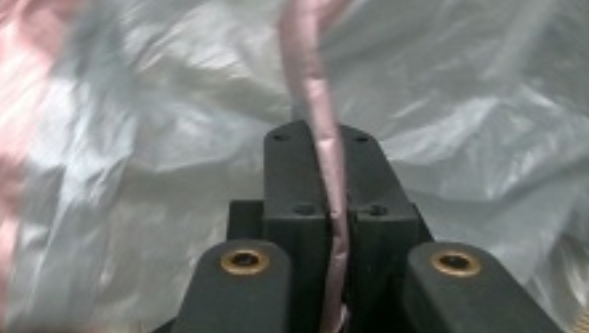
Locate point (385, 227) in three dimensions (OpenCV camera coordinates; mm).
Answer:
(13, 9, 82)

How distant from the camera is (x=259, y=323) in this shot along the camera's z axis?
62mm

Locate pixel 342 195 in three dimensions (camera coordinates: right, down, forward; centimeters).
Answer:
(0.7, 0.4, 8.9)

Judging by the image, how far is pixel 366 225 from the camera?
82mm

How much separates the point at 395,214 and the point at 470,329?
0.024m

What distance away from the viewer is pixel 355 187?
3.58 inches

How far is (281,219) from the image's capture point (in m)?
0.082

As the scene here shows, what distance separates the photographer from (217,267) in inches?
2.81

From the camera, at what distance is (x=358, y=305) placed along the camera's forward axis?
0.278 feet

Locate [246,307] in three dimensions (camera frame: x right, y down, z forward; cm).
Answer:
(-0.5, 1.6, 6.4)

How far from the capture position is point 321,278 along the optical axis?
0.084 meters

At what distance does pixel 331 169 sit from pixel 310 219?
1.4 cm

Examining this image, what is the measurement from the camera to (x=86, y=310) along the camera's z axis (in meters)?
0.147

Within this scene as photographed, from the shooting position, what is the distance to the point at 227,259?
0.241 feet
